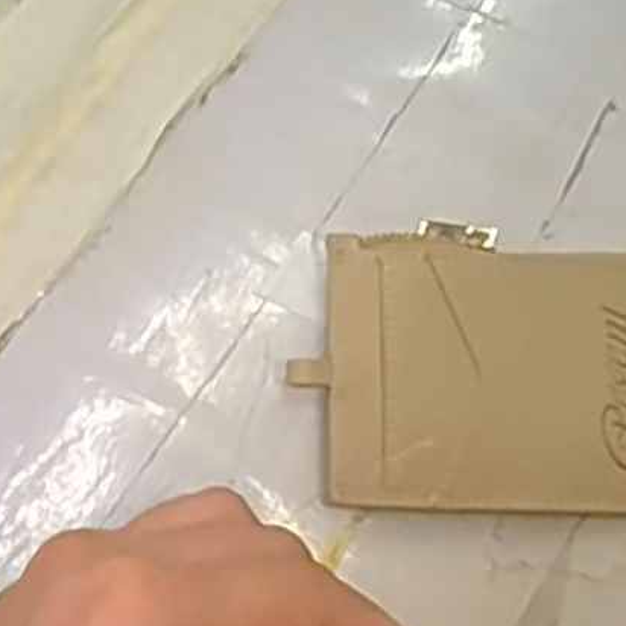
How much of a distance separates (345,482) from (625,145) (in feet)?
0.445

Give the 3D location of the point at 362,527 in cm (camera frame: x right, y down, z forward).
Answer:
(1.3, 5.9, 31.0)

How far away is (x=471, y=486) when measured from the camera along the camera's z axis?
0.999 feet

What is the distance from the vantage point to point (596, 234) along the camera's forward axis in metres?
0.337

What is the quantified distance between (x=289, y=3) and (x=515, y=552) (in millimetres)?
178

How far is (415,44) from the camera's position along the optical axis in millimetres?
347

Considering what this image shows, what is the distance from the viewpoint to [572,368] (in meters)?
0.312

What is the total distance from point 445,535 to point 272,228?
0.099m

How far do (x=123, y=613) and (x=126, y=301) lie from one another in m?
0.134

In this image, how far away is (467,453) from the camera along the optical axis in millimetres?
303

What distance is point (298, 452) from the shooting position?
312 mm

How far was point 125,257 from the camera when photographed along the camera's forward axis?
320 mm

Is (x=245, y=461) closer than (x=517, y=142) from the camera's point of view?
Yes

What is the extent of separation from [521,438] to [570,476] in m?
0.017

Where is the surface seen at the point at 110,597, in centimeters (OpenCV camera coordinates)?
(-3.7, 5.1, 19.8)

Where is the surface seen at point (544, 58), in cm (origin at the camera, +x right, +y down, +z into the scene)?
(7.1, -7.9, 35.0)

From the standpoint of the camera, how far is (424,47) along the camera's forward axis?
1.140 ft

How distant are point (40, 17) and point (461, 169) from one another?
0.139 metres

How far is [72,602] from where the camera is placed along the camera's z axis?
0.655 ft

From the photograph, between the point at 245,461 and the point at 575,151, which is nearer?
the point at 245,461
